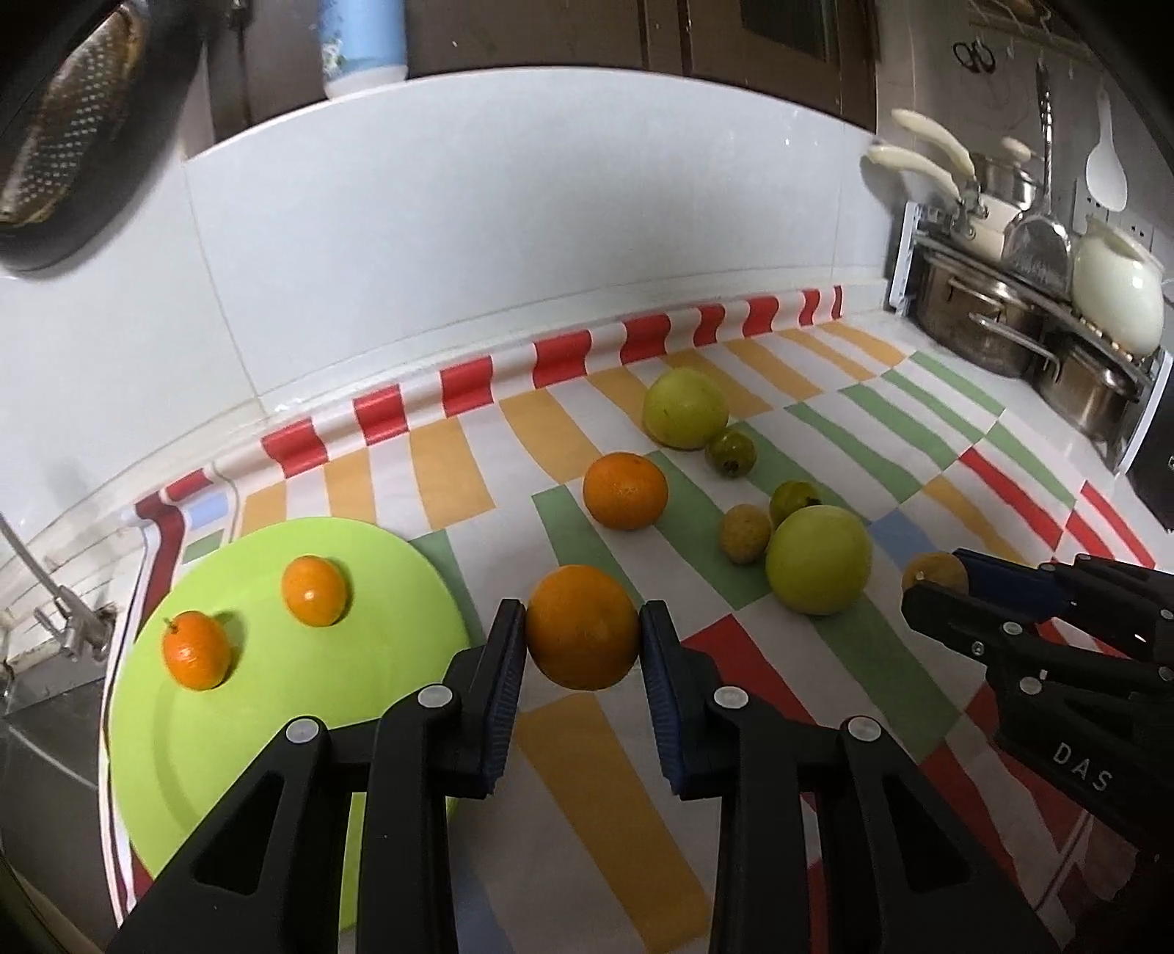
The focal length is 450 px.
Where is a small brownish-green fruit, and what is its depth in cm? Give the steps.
Pixel: (743, 538)
Opposite edges: (737, 564), (752, 505)
Size in pixels = sqrt((752 - 737)**2 + (564 - 505)**2) = 61 px
Real size ~ 2.9 cm
Distance from the camera = focal length * real size / size in pixels = 450 * 2.9 / 61 = 21.4 cm
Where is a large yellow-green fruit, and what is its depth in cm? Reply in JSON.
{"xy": [821, 551], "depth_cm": 16.6}
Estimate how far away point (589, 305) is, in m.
0.336
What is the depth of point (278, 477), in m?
0.281
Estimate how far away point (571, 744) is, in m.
0.153
